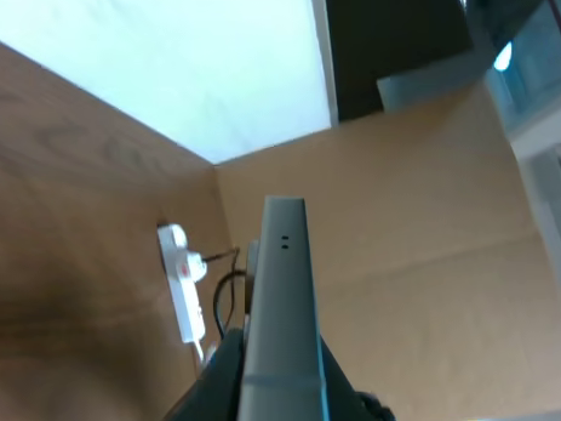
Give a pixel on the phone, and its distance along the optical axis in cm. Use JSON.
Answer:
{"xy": [284, 283], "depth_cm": 9.3}

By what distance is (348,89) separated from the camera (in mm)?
977

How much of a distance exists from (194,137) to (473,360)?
2.794ft

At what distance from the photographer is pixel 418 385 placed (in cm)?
96.6

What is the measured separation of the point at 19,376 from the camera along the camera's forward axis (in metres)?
0.354

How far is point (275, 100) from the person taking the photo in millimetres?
819

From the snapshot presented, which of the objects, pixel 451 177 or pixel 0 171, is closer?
pixel 0 171

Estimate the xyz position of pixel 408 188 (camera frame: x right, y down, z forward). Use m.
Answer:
(0.332, -0.057, 1.021)

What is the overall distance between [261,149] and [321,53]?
0.470 metres

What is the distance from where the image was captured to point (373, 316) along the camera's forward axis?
1.012 meters

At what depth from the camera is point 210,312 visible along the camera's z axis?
83.7 centimetres

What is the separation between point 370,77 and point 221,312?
2.200 ft

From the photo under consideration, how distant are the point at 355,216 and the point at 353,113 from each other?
0.277m

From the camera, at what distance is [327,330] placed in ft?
3.389

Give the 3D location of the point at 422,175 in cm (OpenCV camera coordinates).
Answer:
(36.5, -9.1, 101.6)

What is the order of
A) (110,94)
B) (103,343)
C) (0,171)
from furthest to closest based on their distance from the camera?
(110,94)
(103,343)
(0,171)

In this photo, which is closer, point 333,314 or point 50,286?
point 50,286

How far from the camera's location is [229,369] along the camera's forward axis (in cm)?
7.2
